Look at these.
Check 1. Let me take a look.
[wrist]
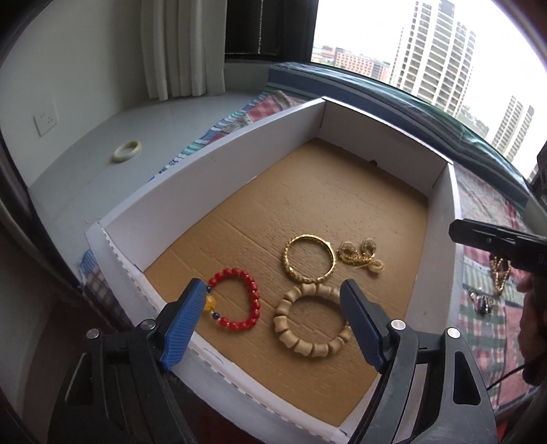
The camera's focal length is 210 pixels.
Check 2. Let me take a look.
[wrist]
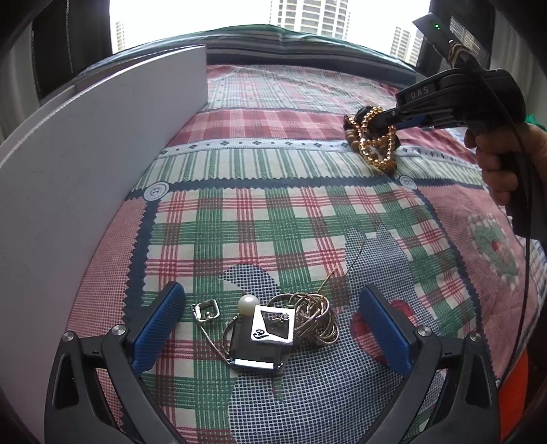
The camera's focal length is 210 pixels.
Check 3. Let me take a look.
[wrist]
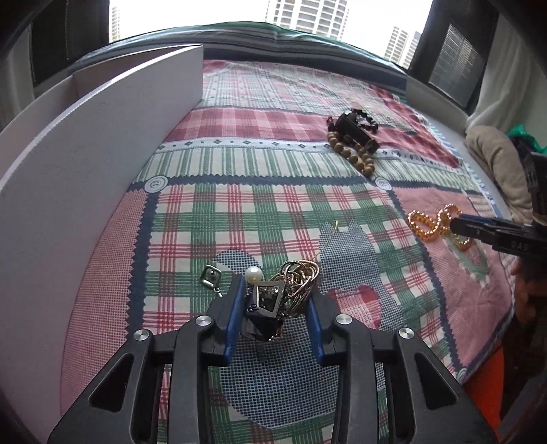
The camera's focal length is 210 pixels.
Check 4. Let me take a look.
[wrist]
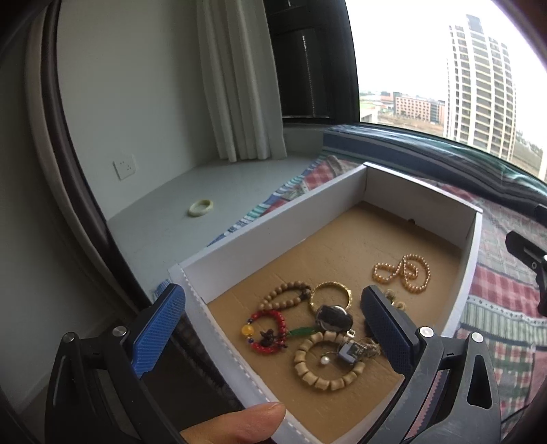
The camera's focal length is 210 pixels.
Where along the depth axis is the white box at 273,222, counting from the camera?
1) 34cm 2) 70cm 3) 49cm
1
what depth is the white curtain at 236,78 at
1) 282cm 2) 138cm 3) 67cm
3
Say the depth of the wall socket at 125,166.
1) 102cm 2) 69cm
2
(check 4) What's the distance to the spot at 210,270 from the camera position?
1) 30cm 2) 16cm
1
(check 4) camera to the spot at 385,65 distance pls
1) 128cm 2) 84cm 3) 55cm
3
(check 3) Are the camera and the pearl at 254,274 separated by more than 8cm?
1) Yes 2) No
1
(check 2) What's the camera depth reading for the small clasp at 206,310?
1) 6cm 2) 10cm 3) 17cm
2
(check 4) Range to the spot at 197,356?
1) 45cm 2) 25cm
2
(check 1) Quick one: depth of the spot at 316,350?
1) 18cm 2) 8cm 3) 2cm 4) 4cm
1
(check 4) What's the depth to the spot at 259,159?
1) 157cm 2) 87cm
2
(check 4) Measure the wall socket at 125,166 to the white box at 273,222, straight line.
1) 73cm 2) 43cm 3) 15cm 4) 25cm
1
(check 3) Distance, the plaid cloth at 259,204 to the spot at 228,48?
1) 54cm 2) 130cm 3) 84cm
1
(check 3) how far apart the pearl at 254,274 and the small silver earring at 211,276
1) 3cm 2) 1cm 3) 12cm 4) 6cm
1
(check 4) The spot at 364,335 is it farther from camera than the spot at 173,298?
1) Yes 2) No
1
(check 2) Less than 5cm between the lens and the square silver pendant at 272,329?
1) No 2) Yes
1
